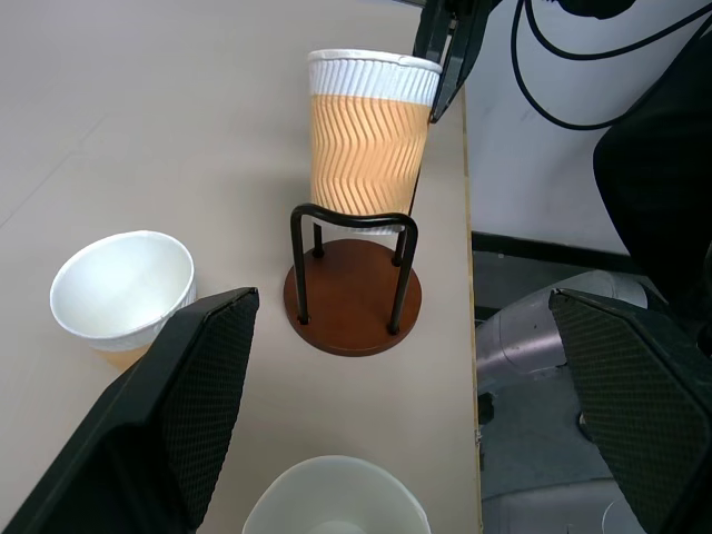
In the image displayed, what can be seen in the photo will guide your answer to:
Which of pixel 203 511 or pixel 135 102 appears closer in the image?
pixel 203 511

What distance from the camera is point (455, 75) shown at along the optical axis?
10.09 inches

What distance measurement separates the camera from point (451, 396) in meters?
0.295

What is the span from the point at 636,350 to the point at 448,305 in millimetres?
263

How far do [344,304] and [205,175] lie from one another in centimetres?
19.7

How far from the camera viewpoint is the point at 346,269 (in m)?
0.341

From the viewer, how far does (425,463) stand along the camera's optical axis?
270 mm

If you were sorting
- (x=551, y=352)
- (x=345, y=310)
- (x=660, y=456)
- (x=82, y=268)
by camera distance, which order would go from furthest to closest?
1. (x=551, y=352)
2. (x=345, y=310)
3. (x=82, y=268)
4. (x=660, y=456)

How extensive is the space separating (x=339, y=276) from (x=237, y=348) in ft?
0.813

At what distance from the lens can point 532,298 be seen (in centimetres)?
49.8

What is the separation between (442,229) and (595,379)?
0.990 ft

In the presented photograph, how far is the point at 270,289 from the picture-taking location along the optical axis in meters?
0.337

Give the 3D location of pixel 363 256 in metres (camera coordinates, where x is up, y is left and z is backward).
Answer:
(0.010, -0.006, -0.352)

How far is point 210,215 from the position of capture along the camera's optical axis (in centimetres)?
38.0

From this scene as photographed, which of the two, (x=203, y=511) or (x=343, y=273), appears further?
(x=343, y=273)

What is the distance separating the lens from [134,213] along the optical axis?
1.246 ft

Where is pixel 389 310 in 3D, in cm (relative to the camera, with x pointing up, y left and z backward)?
(-3.0, -2.4, -31.7)

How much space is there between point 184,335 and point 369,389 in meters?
0.237

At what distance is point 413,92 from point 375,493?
188mm

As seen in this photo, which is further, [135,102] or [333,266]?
[135,102]

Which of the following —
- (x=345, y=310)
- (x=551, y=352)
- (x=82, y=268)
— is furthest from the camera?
(x=551, y=352)

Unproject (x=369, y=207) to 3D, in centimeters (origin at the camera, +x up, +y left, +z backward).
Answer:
(3.4, -0.8, -24.2)

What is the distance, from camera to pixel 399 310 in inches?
11.20
